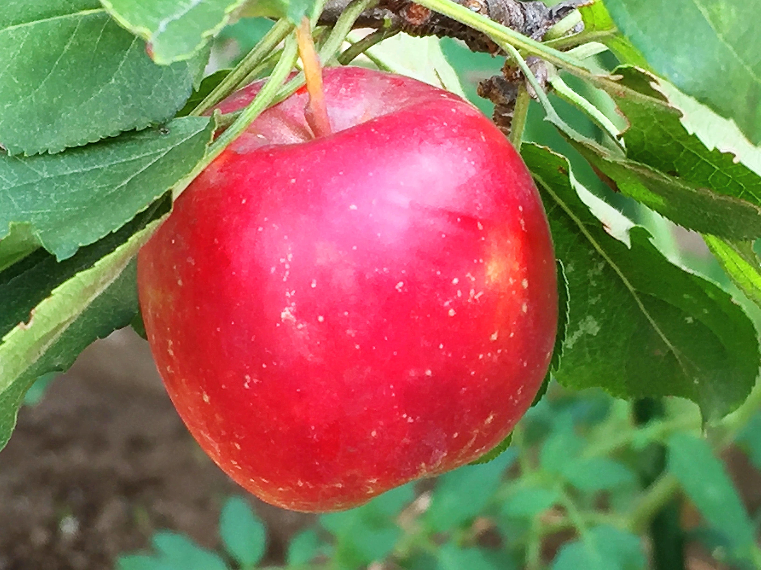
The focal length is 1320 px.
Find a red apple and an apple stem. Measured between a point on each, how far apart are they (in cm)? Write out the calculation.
Red apple: at (354, 293), depth ≈ 21.6 cm
Apple stem: at (313, 82), depth ≈ 22.5 cm
Difference across the image ≈ 3.7 cm
Depth difference = 22.5 − 21.6 = 0.9 cm
Total distance = √(difference across the image² + depth difference²) = √(3.7² + 0.9²) = 3.8 cm
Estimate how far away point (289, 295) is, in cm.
21.6
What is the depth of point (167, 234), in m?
0.227
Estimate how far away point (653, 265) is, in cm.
27.5
